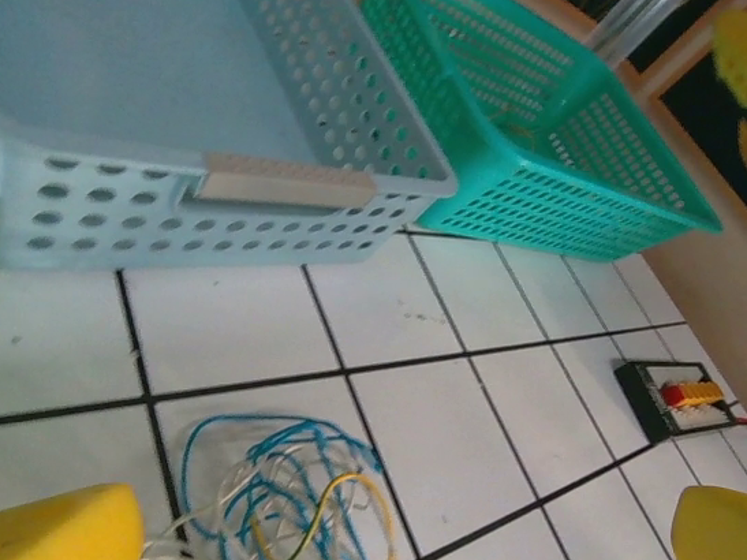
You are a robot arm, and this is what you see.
The straight-line distance between the gripper tips and the teal basket located at (x=566, y=170) is 29 centimetres.
The off-center distance of the light blue basket located at (x=107, y=93) from the gripper centerline is 16 centimetres left.
The along-axis distance from the fingertips to the light blue basket located at (x=107, y=93) works out to 24 centimetres.
